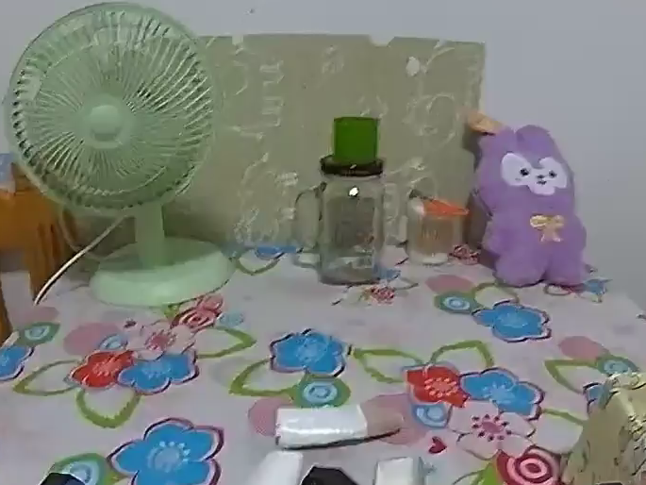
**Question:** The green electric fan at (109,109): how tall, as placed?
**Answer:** 12.0 inches.

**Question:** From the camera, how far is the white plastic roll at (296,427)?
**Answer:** 16.1 inches.

